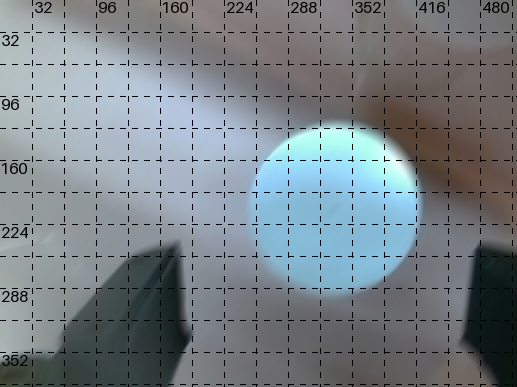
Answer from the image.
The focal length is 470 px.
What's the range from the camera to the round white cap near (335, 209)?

Depth: 109 mm.

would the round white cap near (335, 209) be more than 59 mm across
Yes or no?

no

